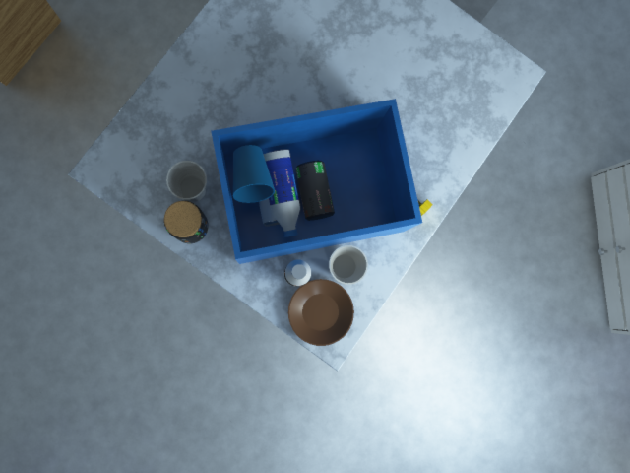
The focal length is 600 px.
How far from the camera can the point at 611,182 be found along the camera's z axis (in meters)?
2.259

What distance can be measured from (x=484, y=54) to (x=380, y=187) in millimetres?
415

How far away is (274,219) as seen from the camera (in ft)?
4.225

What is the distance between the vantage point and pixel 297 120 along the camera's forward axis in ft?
3.927

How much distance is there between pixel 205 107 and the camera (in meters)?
1.357

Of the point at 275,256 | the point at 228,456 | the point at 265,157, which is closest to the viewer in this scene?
the point at 265,157

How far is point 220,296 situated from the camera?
2.246 meters

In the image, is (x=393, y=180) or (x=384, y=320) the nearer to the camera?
(x=393, y=180)

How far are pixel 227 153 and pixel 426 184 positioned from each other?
46.1 centimetres

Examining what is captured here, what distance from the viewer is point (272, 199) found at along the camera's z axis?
1.245 metres

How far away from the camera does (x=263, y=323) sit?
7.380ft

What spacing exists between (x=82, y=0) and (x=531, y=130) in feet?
6.066

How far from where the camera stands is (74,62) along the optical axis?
2.290 metres

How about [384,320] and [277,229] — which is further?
[384,320]

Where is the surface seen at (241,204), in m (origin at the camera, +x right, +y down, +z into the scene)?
(-0.165, -0.072, 1.338)

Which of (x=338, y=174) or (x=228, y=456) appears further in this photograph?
(x=228, y=456)

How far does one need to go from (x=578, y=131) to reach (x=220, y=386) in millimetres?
1748

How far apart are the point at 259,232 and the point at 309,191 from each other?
0.149 metres

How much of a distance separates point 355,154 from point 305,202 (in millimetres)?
178

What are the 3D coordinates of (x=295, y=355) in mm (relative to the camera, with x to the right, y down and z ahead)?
(-72, 447, 2247)

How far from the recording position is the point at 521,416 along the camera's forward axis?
229.4 centimetres

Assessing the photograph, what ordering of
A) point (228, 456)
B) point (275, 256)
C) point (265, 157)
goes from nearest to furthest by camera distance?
point (265, 157)
point (275, 256)
point (228, 456)

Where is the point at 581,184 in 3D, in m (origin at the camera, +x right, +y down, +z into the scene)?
(1.076, -0.209, 2.409)
